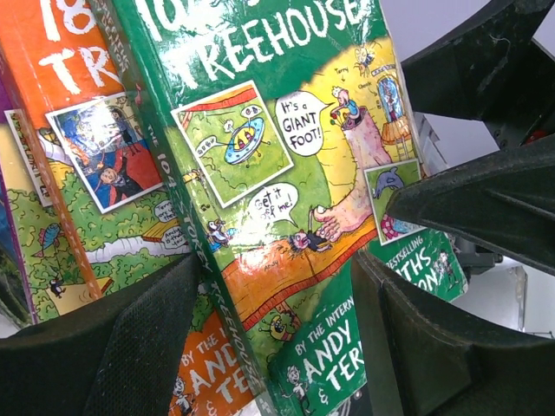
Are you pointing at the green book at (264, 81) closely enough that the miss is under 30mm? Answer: nope
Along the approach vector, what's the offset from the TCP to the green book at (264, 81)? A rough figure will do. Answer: 6cm
